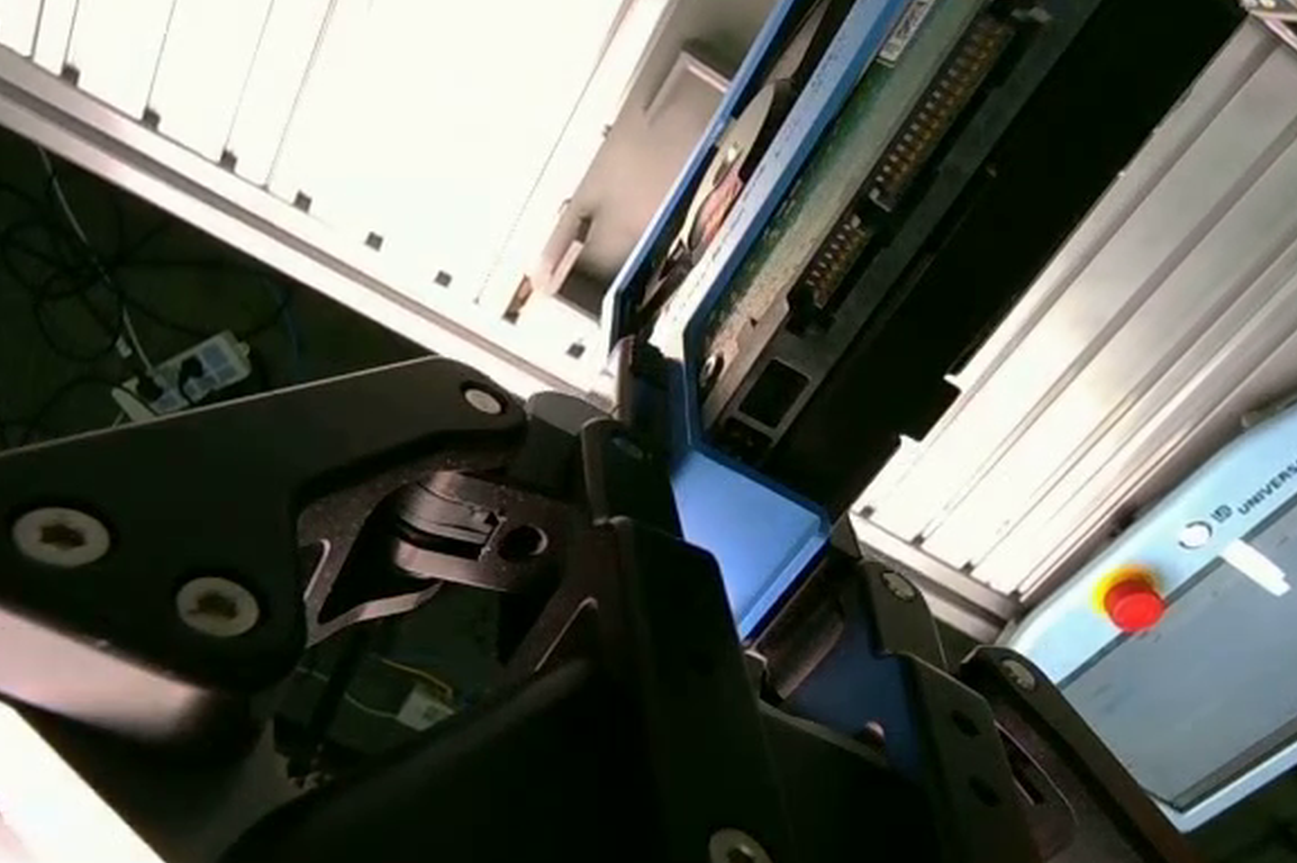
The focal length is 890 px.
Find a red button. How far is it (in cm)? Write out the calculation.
Location: (1131, 603)
Endpoints: (1113, 585), (1151, 623)
Apparent span = sqrt((1151 - 1113)**2 + (623 - 585)**2) = 54 px
Real span ~ 2.9 cm
Distance = focal length * real span / apparent span = 890 * 2.9 / 54 = 47.8 cm
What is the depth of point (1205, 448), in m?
0.502
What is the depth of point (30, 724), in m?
0.065
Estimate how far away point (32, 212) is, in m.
1.285
